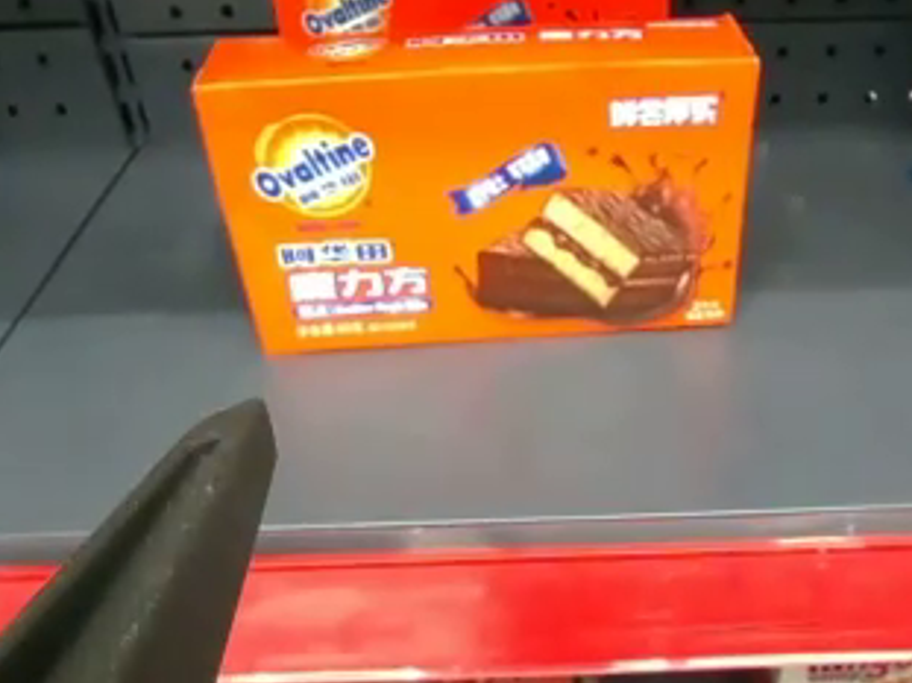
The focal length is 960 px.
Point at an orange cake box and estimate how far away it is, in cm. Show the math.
Pixel: (482, 183)
Edges: (219, 197), (747, 175)
Size in pixels = sqrt((747 - 219)^2 + (197 - 175)^2) = 528 px
Real size: about 18.1 cm
Distance = focal length * real size / size in pixels = 960 * 18.1 / 528 = 32.9 cm
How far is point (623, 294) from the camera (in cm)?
35.8
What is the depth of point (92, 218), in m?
0.44
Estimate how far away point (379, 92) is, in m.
0.31
